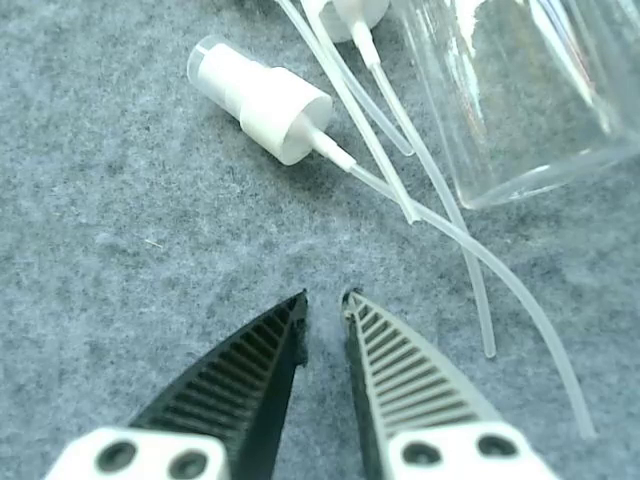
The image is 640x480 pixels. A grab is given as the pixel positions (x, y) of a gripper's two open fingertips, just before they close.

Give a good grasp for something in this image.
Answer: [[213, 31], [361, 212]]

